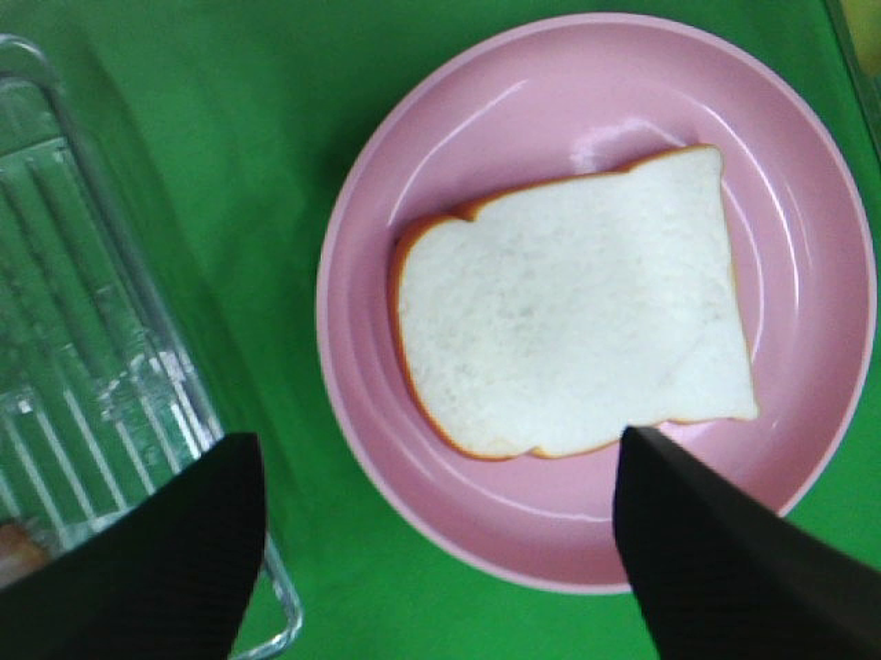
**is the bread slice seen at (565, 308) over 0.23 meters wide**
No.

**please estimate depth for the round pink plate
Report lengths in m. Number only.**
0.254

